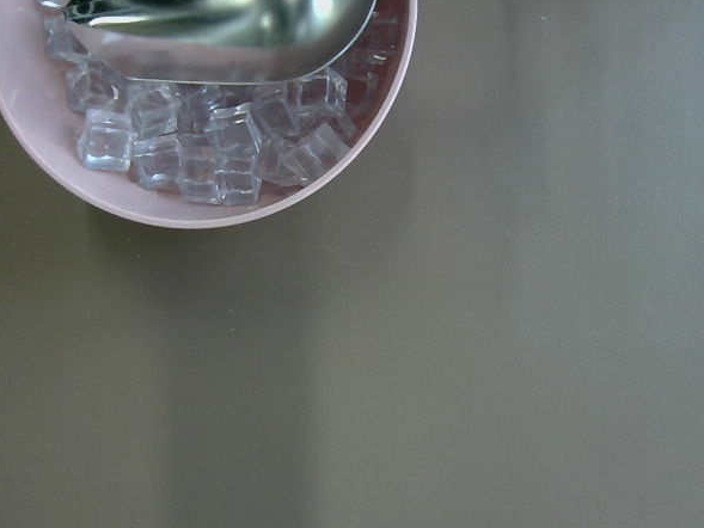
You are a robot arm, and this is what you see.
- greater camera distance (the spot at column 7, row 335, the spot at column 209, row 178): The spot at column 7, row 335.
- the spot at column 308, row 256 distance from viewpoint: 0.344 m.
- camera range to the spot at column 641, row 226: 0.332 m.
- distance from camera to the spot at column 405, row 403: 0.341 m.
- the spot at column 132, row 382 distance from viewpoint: 0.350 m.
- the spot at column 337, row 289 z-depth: 0.343 m.
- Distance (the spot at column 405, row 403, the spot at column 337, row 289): 0.082 m.
